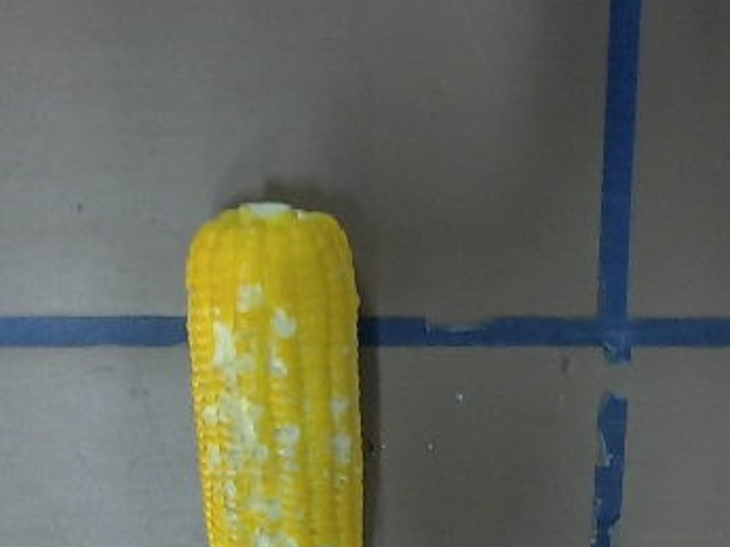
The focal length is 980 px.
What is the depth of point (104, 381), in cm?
32.1
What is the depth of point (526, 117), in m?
0.31
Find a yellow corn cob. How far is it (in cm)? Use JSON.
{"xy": [271, 262], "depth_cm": 26.9}
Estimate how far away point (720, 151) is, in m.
0.32
